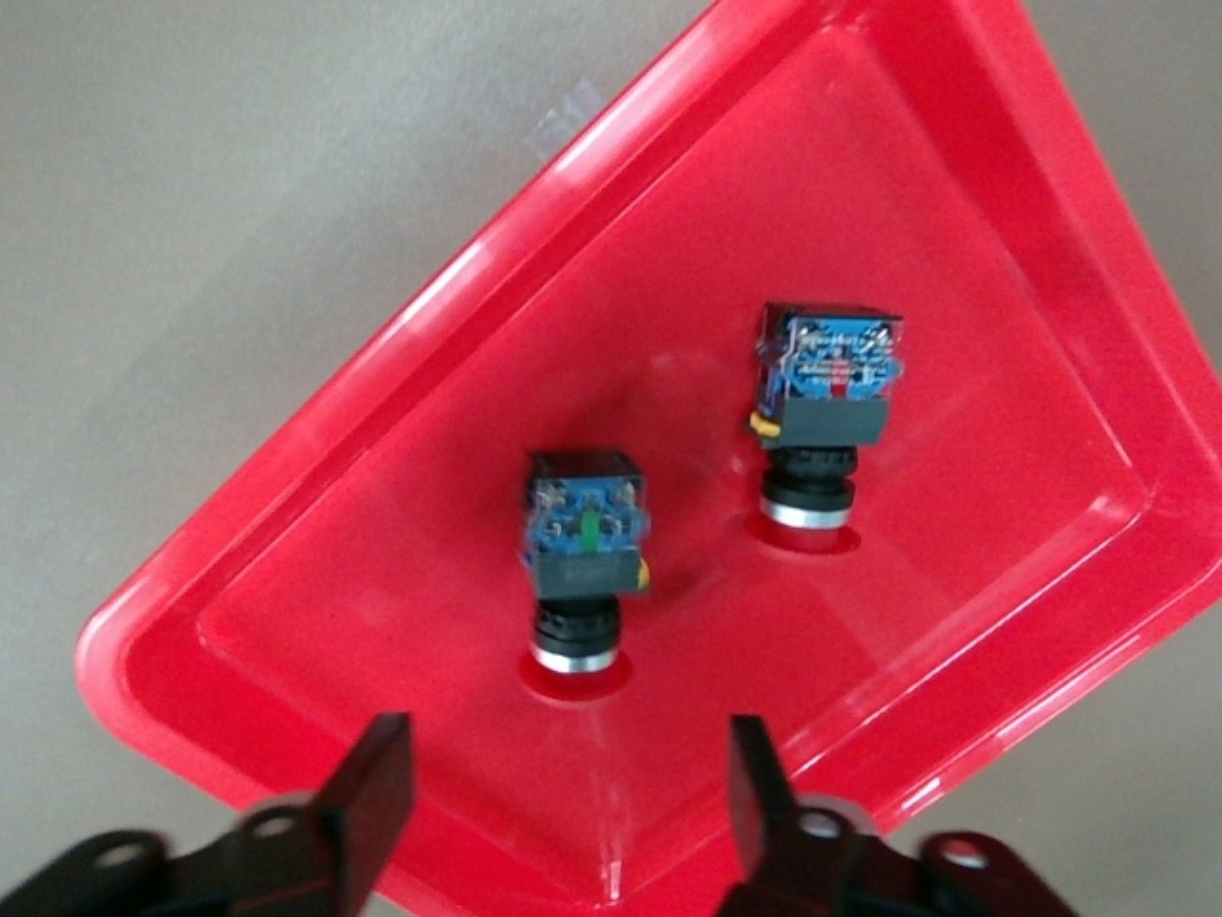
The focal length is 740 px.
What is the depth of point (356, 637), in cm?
25.7
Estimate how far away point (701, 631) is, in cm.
27.7
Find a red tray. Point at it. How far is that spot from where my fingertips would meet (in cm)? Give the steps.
Where the fingertips would meet: at (570, 746), depth ≈ 16.4 cm
Red tray: at (953, 190), depth ≈ 22.4 cm
Ahead = object depth - fingertip depth = 22.4 - 16.4 = 6.0 cm
Right of the fingertips ≈ 11.3 cm
Down from the fingertips ≈ -14.7 cm
Distance = √(ahead² + right² + down²) = √(6.0² + 11.3² + (-14.7)²) = 19.5 cm
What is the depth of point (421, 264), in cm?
21.7
